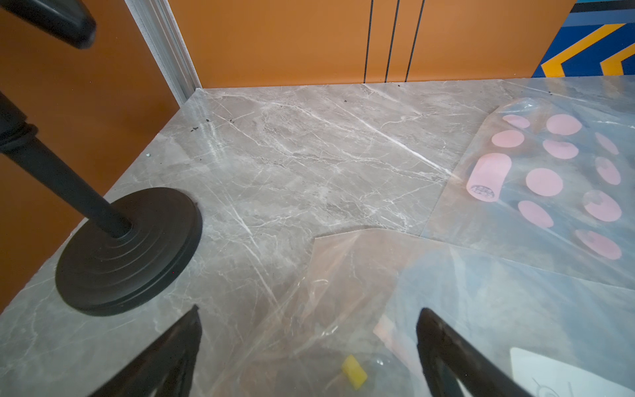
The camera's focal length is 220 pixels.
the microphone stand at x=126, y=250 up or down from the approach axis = down
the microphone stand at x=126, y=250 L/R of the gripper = left
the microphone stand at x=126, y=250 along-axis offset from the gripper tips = 0.08 m
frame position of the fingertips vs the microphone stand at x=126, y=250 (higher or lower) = lower
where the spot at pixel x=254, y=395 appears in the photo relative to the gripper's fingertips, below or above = below
